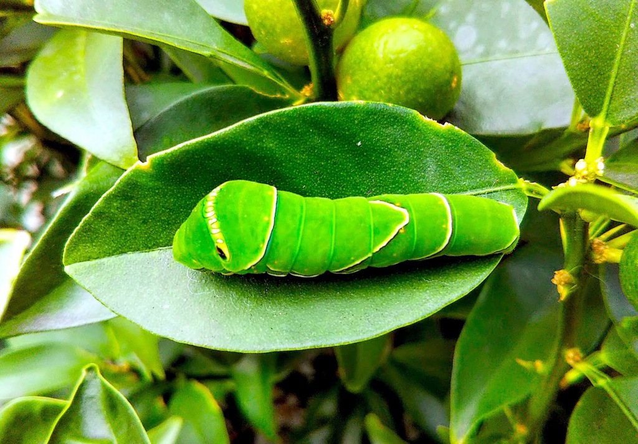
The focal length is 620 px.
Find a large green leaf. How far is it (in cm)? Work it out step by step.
Pixel: (303, 169)
Endpoints: (68, 271), (514, 179)
Size in the image = sqrt((514 - 68)^2 + (271 - 179)^2) = 455 px
Real size: about 5.8 cm
Depth = focal length * real size / size in the image = 620 * 5.8 / 455 = 7.9 cm
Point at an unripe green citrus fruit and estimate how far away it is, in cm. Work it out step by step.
Pixel: (402, 67)
Endpoints: (342, 58), (459, 76)
Size in the image = sqrt((459 - 342)^2 + (76 - 58)^2) = 118 px
Real size: about 1.6 cm
Depth = focal length * real size / size in the image = 620 * 1.6 / 118 = 8.4 cm
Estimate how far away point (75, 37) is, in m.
0.098
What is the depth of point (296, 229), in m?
0.079
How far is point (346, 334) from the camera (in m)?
0.074
